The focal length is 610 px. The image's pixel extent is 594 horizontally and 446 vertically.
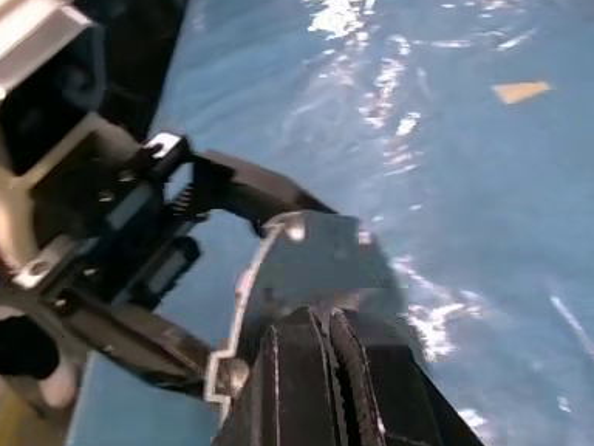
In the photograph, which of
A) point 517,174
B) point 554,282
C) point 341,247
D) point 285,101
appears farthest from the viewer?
point 285,101

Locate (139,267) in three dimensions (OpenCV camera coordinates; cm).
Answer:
(-5.3, 1.5, 20.4)

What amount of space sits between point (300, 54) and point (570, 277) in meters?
0.38

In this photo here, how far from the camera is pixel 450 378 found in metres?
0.23

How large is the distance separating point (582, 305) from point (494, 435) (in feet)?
0.20

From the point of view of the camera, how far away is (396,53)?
0.48m

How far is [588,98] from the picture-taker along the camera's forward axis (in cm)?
34.3

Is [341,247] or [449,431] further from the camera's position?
[341,247]

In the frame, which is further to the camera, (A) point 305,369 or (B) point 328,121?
(B) point 328,121

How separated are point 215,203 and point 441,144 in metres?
0.19

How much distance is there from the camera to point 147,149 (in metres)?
0.21

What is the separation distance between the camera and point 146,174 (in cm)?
19.9

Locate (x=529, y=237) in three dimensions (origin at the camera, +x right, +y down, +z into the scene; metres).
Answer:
(0.100, 0.007, 0.272)

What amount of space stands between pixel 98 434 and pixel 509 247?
0.711 feet

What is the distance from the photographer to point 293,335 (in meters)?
0.08

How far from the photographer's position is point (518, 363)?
22.1cm

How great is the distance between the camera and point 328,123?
1.459 ft

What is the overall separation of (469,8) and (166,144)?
0.35m

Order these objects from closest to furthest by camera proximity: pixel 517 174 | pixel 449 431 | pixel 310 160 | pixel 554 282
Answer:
pixel 449 431 < pixel 554 282 < pixel 517 174 < pixel 310 160

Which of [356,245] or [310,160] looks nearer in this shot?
[356,245]

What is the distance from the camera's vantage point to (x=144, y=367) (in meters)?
0.17

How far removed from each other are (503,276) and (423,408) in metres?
0.20

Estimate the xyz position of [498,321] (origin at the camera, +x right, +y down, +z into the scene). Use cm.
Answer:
(7.8, 3.8, 23.9)
